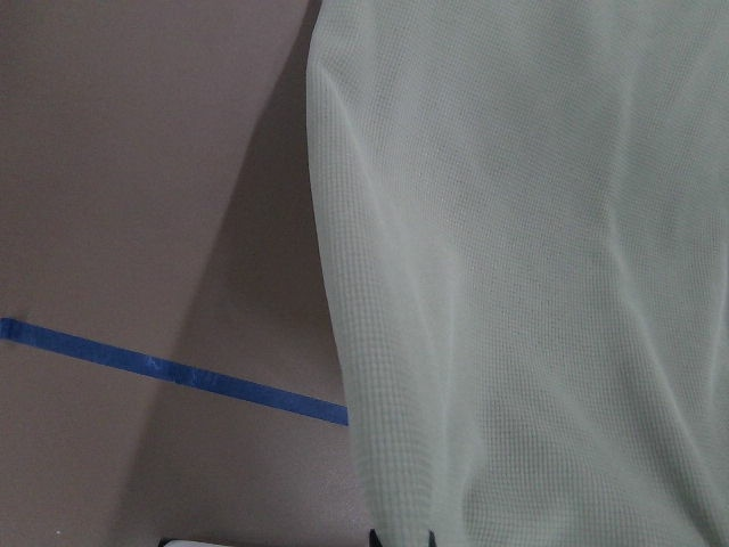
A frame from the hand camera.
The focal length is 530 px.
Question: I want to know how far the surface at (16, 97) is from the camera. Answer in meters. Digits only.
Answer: 0.242

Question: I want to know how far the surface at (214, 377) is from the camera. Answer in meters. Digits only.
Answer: 0.266

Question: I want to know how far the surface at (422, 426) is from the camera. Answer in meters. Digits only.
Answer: 0.158

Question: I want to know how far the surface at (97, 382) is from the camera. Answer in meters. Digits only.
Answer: 0.252

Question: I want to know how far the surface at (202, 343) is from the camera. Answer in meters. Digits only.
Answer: 0.265

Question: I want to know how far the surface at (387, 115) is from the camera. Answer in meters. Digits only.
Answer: 0.271

